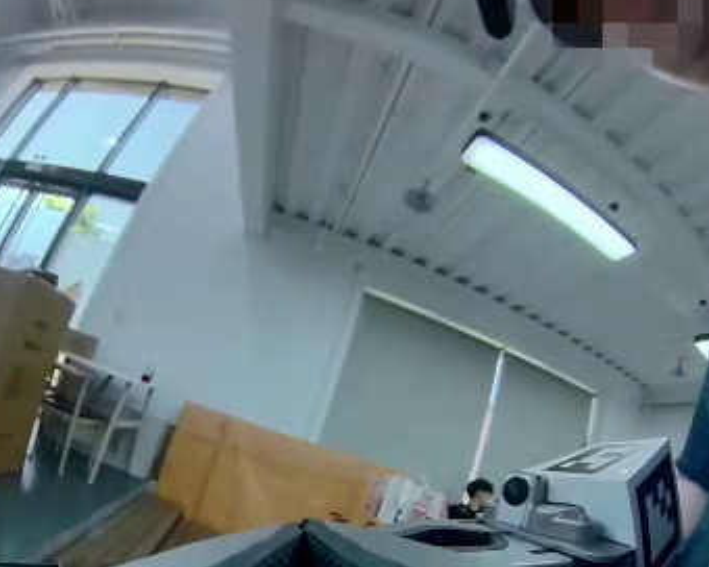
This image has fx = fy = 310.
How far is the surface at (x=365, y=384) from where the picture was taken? Looks like 9.2 feet.
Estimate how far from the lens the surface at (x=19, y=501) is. 2.2 feet from the camera.
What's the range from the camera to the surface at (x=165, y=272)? Roughly 8.1 feet.
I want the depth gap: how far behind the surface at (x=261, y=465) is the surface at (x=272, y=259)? 2.6 feet behind.
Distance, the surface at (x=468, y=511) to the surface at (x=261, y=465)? Straight line: 5.9 feet.
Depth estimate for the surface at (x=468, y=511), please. I'd say 7.2 feet.
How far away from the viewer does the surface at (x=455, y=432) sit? Around 9.7 feet.
